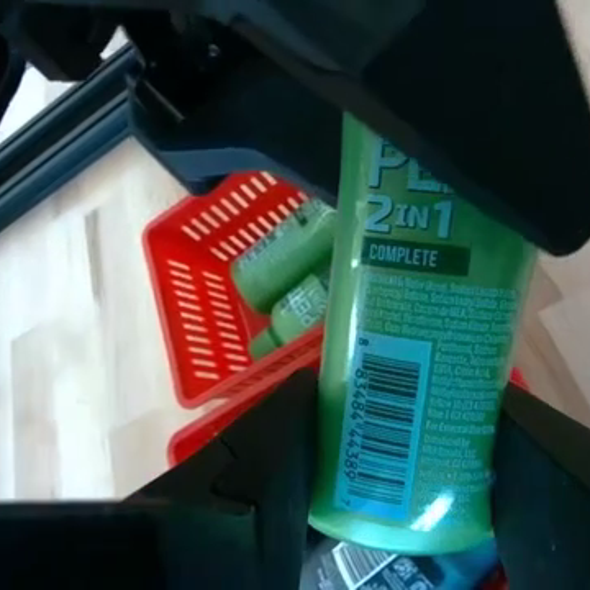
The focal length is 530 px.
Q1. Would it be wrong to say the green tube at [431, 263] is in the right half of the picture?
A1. no

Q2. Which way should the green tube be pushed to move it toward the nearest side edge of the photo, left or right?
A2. right

